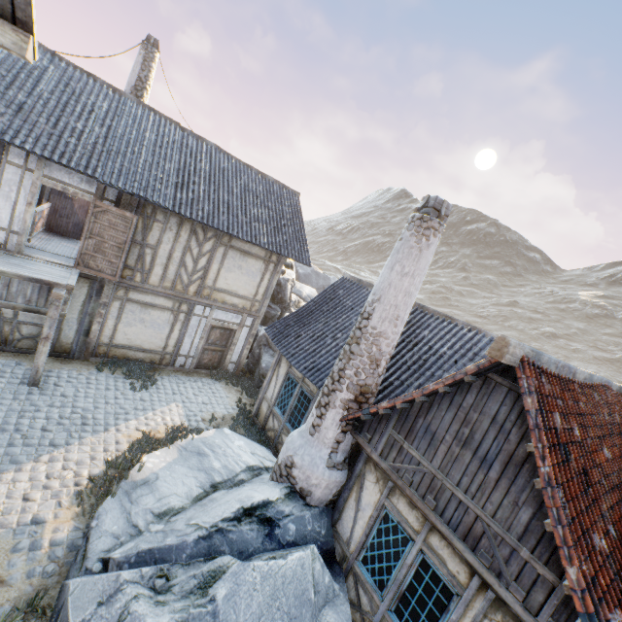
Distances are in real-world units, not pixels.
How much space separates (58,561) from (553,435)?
7.79 meters

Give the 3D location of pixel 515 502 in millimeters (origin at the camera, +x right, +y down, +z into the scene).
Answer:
(2719, 2551, 4133)

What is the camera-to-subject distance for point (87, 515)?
593 centimetres

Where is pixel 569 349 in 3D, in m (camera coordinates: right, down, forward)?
(40.68, 6.05, 49.03)

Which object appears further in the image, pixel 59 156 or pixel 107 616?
pixel 59 156

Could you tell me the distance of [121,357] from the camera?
11.2 m

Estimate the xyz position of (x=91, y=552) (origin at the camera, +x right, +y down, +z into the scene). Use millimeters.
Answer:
(-3479, 3834, 4938)

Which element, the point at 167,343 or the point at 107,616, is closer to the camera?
the point at 107,616

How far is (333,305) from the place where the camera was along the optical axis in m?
11.0

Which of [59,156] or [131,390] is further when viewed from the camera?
[131,390]

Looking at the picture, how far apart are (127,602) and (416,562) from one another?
4.22 metres

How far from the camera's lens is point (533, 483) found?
13.3 feet

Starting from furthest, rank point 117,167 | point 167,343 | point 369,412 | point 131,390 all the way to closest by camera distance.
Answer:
point 167,343, point 131,390, point 117,167, point 369,412

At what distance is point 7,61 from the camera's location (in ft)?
28.2

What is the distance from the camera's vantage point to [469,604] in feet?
14.5

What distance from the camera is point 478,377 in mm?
4840

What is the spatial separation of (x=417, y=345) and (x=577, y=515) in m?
4.62

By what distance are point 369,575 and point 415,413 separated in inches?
123

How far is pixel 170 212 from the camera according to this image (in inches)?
411

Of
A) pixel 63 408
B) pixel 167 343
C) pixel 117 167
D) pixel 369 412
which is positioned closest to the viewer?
pixel 369 412

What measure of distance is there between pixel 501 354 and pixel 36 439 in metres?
9.45

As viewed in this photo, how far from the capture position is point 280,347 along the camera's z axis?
10031 millimetres

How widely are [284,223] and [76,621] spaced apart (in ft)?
41.0
